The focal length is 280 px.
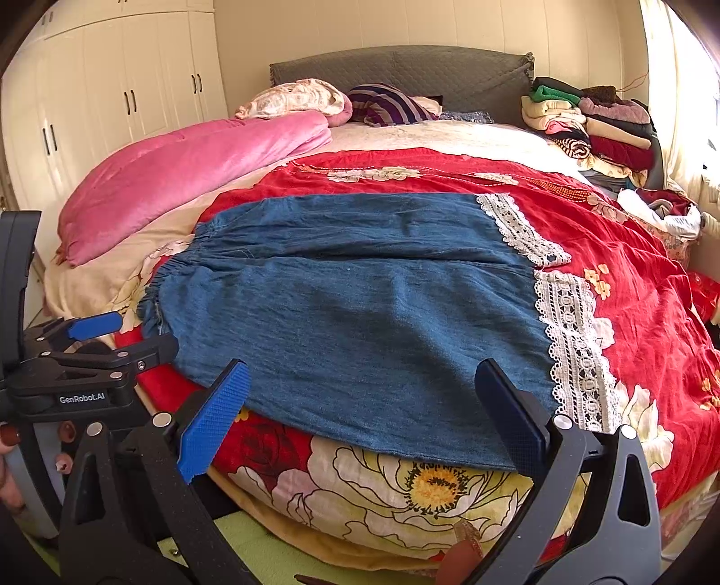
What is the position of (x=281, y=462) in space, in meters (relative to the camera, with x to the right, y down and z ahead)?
(-0.057, 0.127, 0.167)

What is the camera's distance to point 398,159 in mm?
658

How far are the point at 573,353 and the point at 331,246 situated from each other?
266 millimetres

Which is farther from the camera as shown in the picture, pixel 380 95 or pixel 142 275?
pixel 380 95

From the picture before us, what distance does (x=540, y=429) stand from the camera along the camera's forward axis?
2.37 inches

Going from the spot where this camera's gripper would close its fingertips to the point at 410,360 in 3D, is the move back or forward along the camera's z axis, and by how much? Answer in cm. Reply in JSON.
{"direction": "forward", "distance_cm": 6.8}

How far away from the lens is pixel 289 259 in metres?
0.307

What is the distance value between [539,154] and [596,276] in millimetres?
859

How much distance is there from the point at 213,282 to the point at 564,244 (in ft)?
1.499

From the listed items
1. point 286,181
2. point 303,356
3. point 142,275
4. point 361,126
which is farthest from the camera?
point 361,126

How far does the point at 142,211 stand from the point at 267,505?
72.3 cm

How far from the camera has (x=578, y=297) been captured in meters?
0.218

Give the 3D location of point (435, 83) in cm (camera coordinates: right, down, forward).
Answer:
(55.9, -150.0, 157.7)

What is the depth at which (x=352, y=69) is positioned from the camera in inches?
66.70

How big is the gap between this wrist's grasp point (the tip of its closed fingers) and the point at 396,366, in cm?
7.6

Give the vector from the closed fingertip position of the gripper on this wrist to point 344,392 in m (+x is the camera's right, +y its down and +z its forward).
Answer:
(-0.012, 0.039, 0.061)

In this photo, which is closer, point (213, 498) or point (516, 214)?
point (213, 498)

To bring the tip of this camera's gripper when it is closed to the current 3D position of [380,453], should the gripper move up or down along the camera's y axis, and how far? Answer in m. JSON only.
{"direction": "down", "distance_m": 0.074}

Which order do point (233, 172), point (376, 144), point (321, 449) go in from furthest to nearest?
point (376, 144) → point (233, 172) → point (321, 449)

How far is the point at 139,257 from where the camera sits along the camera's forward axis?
410 millimetres

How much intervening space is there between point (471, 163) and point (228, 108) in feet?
9.538

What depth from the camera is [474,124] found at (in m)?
1.328

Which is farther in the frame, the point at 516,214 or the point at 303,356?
the point at 516,214

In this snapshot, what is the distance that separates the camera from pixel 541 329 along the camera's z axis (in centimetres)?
20.0

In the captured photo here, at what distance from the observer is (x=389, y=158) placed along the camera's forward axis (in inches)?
26.05

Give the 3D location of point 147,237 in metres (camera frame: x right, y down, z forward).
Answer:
(-0.485, -0.113, 0.493)

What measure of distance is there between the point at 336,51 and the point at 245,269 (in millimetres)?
2398
